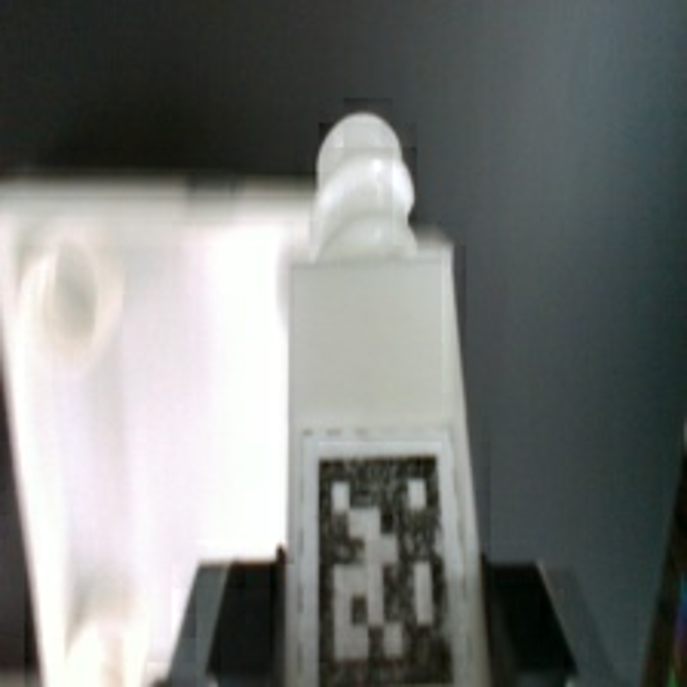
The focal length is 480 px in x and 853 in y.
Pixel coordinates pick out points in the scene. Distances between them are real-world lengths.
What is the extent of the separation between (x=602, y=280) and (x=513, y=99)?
0.239 ft

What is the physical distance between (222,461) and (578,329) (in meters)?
0.186

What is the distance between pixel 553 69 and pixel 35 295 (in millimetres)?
243

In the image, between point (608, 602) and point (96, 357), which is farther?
point (608, 602)

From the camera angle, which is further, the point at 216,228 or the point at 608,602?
the point at 608,602

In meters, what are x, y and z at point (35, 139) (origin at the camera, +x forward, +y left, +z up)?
(0.209, 0.135, 0.048)

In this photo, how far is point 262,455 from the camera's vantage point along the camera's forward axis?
245 millimetres

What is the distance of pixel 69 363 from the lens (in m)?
0.224

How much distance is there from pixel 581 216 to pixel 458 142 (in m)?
0.067

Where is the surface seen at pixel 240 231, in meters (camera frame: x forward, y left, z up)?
(0.223, 0.050, 0.028)

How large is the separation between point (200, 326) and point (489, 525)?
16.5 cm

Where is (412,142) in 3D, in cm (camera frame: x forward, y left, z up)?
(22.6, -3.0, 5.1)

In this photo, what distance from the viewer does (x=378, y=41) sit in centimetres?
21.7

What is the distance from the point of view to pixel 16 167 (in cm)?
21.1

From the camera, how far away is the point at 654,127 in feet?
0.775

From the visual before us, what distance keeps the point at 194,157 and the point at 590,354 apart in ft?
0.673

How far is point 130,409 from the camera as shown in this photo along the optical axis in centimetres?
23.2

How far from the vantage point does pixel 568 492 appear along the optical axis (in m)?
0.269

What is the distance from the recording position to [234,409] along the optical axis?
238 mm

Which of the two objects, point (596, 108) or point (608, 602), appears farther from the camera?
point (608, 602)

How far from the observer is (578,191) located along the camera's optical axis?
0.238 meters
